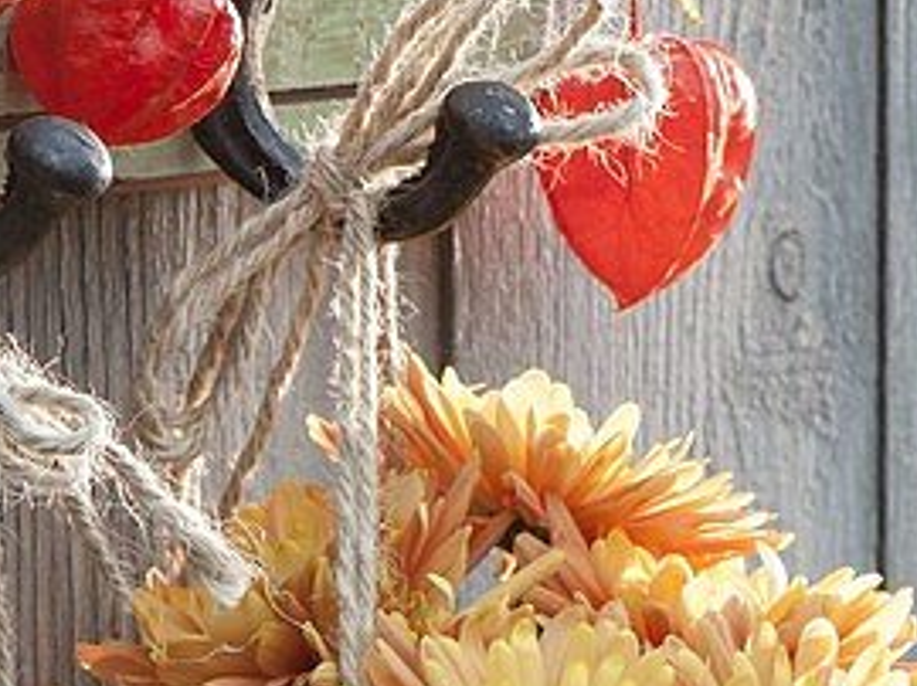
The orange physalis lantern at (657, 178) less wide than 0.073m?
yes
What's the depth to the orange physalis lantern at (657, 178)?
1.31m
